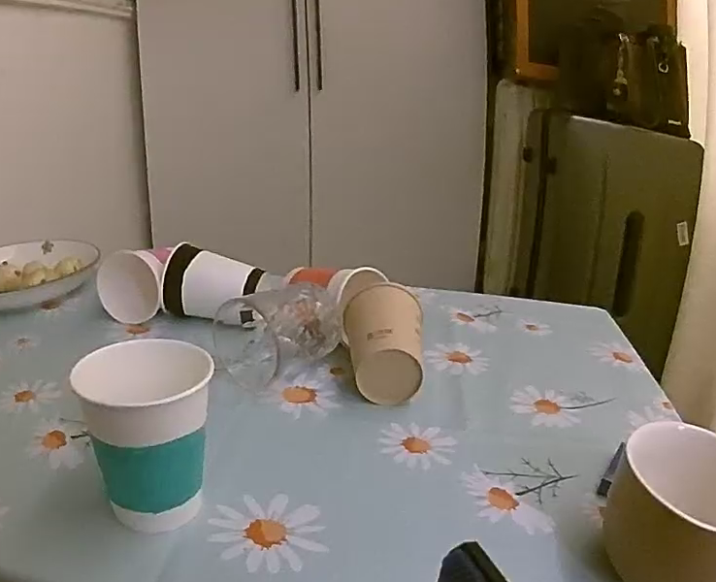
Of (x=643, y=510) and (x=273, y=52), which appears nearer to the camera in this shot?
(x=643, y=510)

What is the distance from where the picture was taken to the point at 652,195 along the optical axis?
115.5 cm

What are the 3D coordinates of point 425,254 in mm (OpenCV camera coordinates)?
(204, -111, 1782)

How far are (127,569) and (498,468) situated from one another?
246 millimetres

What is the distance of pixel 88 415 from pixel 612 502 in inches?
11.24

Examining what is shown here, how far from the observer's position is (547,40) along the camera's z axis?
129.3 cm

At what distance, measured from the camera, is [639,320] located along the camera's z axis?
124.2cm

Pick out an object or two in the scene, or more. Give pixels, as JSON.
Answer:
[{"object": "mug", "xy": [689, 511]}]

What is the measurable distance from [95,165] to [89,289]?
0.991m

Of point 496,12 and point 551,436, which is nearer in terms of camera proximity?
point 551,436

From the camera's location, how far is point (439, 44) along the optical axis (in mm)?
1578

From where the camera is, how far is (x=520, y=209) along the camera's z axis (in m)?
1.460

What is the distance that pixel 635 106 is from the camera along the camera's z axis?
1.109 meters

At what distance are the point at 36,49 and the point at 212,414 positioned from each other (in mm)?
1155

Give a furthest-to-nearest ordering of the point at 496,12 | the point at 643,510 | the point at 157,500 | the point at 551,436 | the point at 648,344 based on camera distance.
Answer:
the point at 496,12
the point at 648,344
the point at 551,436
the point at 157,500
the point at 643,510

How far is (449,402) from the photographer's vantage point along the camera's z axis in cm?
46.3

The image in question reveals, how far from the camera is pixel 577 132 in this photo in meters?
1.139

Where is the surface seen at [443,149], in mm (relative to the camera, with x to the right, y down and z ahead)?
(259, -404, 1677)
